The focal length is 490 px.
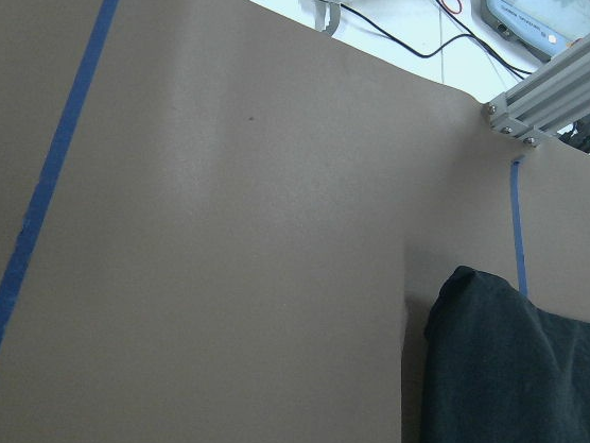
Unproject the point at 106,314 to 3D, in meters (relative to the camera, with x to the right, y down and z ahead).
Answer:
(-0.111, 0.055, 0.291)

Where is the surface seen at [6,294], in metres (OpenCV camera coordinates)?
(-0.159, 0.040, 0.272)

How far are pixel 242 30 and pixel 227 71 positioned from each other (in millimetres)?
47

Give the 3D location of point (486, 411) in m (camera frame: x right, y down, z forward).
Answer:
(0.146, 0.145, 0.375)

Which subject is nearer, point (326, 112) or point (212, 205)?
point (212, 205)

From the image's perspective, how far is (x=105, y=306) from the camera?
0.959 ft

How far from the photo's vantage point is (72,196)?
0.31 metres

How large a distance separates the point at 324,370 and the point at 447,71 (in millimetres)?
504

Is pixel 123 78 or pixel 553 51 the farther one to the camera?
pixel 553 51

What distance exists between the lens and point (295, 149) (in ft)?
1.29

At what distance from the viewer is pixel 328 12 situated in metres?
0.60

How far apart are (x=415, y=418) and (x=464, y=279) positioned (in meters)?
0.11

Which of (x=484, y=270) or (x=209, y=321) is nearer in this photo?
(x=209, y=321)

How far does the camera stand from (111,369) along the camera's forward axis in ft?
0.93

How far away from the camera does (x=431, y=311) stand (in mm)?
388

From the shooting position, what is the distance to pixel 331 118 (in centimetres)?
42.0

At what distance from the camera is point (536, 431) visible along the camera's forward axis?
0.39m

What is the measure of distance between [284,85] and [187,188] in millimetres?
132

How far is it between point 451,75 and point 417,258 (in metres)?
0.38

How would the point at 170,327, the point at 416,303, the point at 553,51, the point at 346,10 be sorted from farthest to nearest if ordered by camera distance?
the point at 553,51, the point at 346,10, the point at 416,303, the point at 170,327

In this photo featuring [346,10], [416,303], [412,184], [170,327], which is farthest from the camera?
[346,10]

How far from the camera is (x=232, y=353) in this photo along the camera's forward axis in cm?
31.6

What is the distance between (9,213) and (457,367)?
1.064ft
